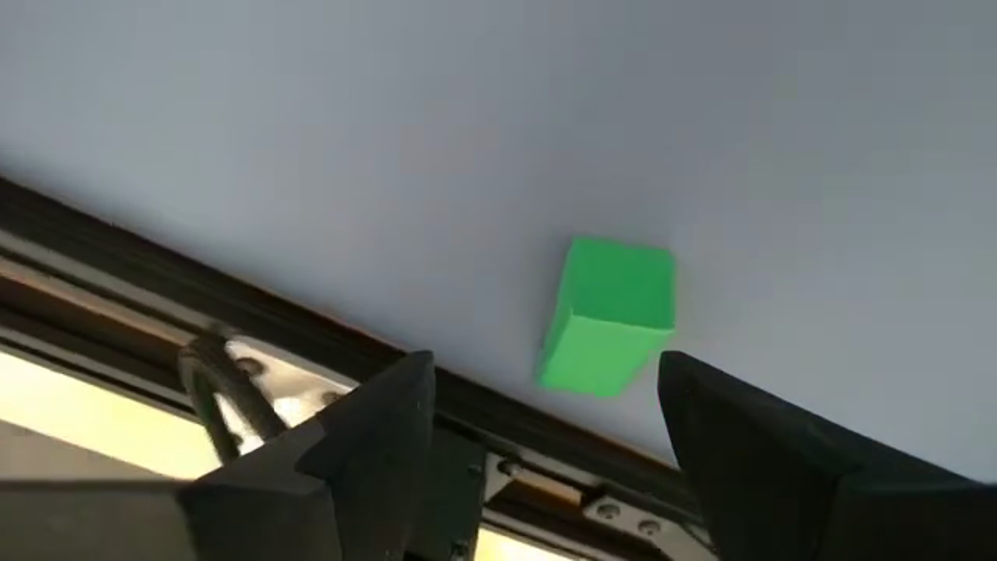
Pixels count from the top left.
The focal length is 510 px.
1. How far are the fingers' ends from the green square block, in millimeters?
40
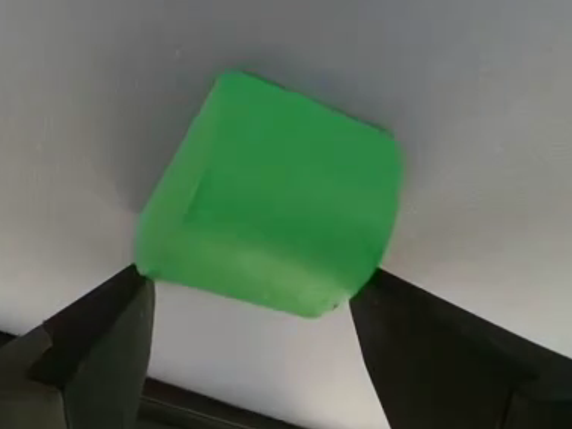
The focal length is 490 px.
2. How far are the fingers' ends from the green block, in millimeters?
38
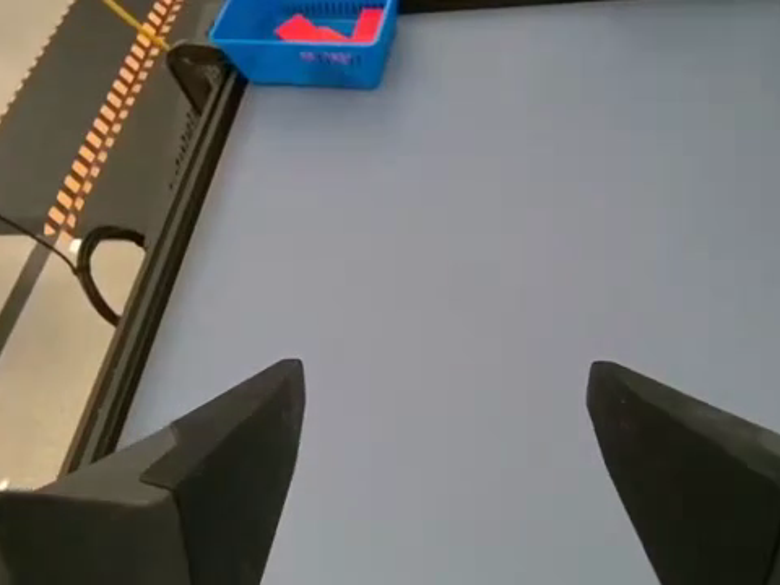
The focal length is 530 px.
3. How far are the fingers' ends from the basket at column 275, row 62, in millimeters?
428
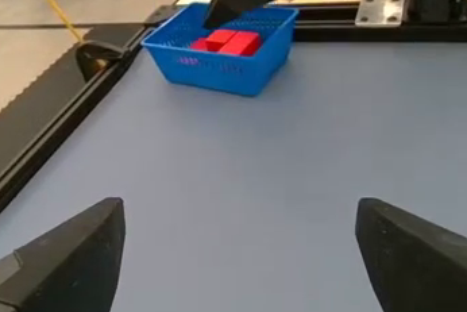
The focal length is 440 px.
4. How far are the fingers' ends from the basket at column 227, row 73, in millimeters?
375
